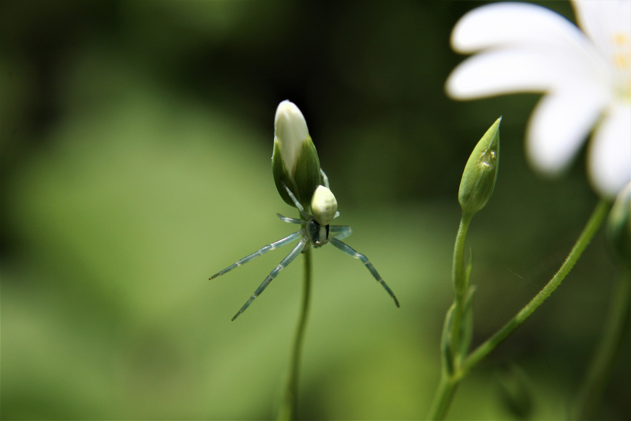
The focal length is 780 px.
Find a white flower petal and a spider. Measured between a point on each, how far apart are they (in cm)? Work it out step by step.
White flower petal: at (516, 72), depth ~ 5.5 cm
Spider: at (307, 239), depth ~ 6.3 cm
Difference in the image plane ~ 1.9 cm
Depth difference = 6.3 - 5.5 = 0.8 cm
Straight-line distance = sqrt(difference in the image plane**2 + depth difference**2) = sqrt(1.9**2 + 0.8**2) = 2.1 cm
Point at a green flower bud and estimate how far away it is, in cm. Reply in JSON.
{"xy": [293, 155], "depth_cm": 6.0}
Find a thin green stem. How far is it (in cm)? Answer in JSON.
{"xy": [544, 291], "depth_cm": 5.8}
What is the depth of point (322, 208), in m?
0.059
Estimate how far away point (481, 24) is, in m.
0.059
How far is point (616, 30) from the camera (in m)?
0.063
